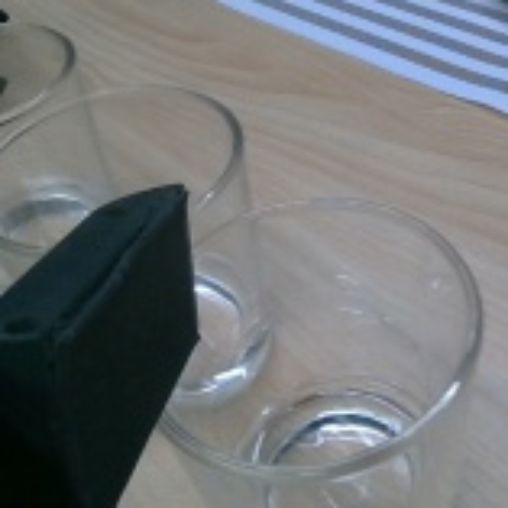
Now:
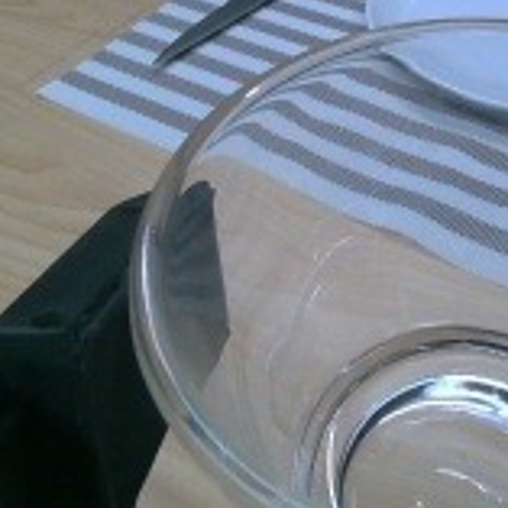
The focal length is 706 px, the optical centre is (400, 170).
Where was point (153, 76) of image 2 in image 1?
out of view
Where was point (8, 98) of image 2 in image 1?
out of view
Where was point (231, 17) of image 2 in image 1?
out of view
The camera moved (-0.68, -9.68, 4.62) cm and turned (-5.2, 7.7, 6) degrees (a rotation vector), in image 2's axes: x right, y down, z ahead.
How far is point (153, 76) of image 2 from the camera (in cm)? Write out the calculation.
Match in image 1: out of view, so can't triangulate
Depth ~ 39.3 cm
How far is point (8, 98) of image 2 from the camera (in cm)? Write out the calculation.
Match in image 1: out of view, so can't triangulate
Depth ~ 38.2 cm
